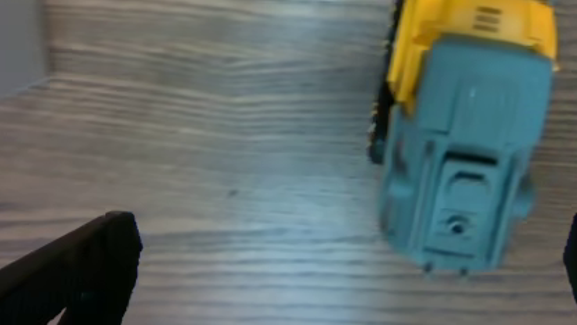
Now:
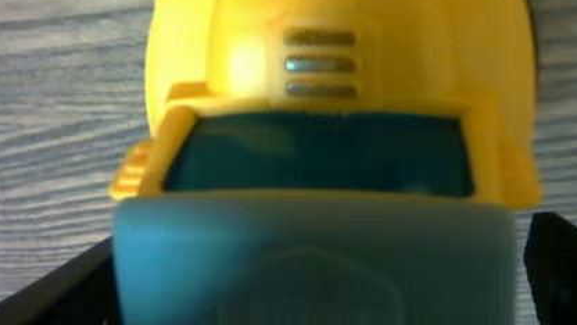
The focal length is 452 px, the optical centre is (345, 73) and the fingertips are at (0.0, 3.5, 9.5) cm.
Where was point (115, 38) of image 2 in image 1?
[339, 17]
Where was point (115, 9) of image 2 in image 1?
[343, 1]
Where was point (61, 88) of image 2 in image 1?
[297, 39]
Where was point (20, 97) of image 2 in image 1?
[270, 40]
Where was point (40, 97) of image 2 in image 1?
[282, 42]
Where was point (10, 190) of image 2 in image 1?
[236, 97]
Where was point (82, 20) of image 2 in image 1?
[324, 3]
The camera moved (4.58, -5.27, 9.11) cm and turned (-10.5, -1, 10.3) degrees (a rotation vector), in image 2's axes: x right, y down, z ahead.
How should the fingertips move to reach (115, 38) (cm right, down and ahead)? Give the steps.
In image 1: (339, 17)
Lens distortion: small
Without the rotation = (339, 17) rotated by (10.5, 1, -10.3) degrees = (329, -68)
Shift in x = 329 - 115 = 214 px
Pixels from centre = 329 - 345 = -16 px
Depth = (focal length * move right - pixels from centre * move ahead) / shift = (452 * 4.58 - (-16) * 9.11) / 214 = (2070.16 - (-145.76)) / 214 = 2215.92 / 214 = 10.4 cm
Right of the camera = (x - centre x) * depth / focal length = (115 - 345) * 10.4 / 452 = -5.3 cm
Down from the camera = (y - centre y) * depth / focal length = (38 - 73) * 10.4 / 452 = -0.8 cm
Offset = (right, down, depth) - fingertips = (-5.3, -0.8, 10.4) - (0.0, 3.5, 9.5) = (-5.3, -4.3, 0.9) cm
Between the fingers? no
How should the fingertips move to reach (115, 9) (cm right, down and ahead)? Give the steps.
In image 1: (343, 1)
Lens distortion: small
Without the rotation = (343, 1) rotated by (10.5, 1, -10.3) degrees = (330, -86)
Shift in x = 330 - 115 = 215 px
Pixels from centre = 330 - 345 = -15 px
Depth = (focal length * move right - pixels from centre * move ahead) / shift = (452 * 4.58 - (-15) * 9.11) / 215 = (2070.16 - (-136.65)) / 215 = 2206.81 / 215 = 10.3 cm
Right of the camera = (x - centre x) * depth / focal length = (115 - 345) * 10.3 / 452 = -5.2 cm
Down from the camera = (y - centre y) * depth / focal length = (9 - 73) * 10.3 / 452 = -1.5 cm
Offset = (right, down, depth) - fingertips = (-5.2, -1.5, 10.3) - (0.0, 3.5, 9.5) = (-5.2, -5.0, 0.8) cm
Between the fingers? no
